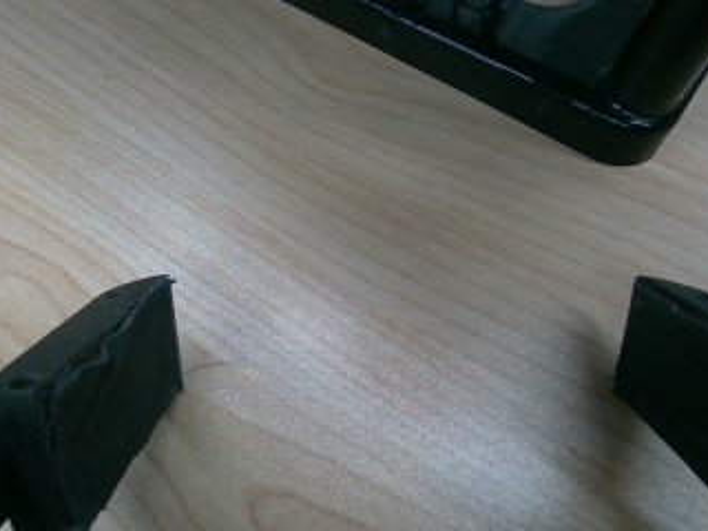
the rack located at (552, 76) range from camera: 0.122m
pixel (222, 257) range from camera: 0.111m
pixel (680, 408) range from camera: 0.071m
